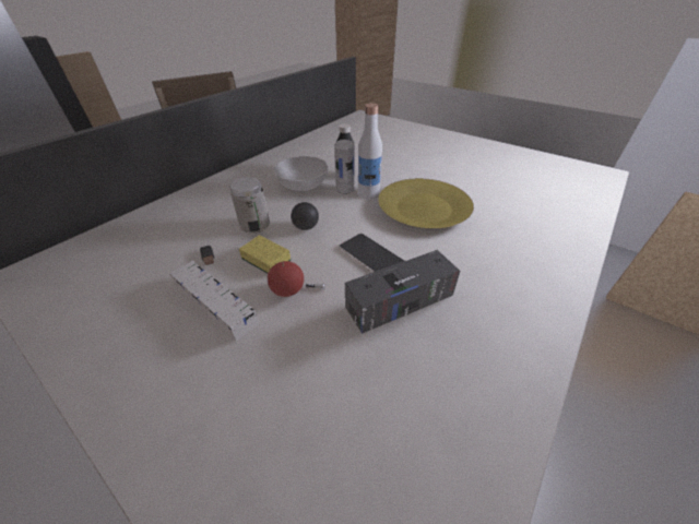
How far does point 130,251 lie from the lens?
730 millimetres

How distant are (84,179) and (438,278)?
83.2 cm

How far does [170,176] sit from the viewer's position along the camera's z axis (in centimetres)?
92.6

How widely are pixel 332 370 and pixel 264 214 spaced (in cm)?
41.3

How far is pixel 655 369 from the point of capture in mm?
1382

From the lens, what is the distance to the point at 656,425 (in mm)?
1215

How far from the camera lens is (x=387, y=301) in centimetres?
53.3

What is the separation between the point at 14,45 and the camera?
1.667 m

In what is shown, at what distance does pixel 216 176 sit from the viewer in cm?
99.3

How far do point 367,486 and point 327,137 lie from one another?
1.109 m

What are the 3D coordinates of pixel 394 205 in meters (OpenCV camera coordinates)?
(0.118, -0.146, 0.849)

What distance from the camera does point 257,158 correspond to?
42.62 inches

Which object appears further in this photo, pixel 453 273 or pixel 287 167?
pixel 287 167

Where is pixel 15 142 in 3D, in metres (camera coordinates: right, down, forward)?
(-1.846, -0.662, 1.810)

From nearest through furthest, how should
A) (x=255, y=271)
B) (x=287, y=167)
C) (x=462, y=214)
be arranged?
(x=255, y=271) < (x=462, y=214) < (x=287, y=167)

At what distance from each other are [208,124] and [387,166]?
54.6 cm

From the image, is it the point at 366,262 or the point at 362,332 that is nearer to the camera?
the point at 362,332
